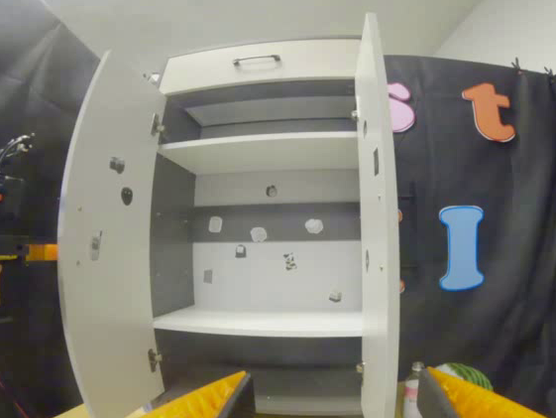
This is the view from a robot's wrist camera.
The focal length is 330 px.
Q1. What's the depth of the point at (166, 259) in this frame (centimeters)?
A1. 81.8 cm

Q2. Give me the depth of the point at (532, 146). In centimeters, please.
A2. 92.1 cm

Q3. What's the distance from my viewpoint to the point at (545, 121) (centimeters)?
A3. 90.9 cm

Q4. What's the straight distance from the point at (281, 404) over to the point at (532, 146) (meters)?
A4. 1.304 m

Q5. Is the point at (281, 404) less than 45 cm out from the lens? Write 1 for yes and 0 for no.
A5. 0

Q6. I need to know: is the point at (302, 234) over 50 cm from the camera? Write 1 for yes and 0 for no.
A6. 1

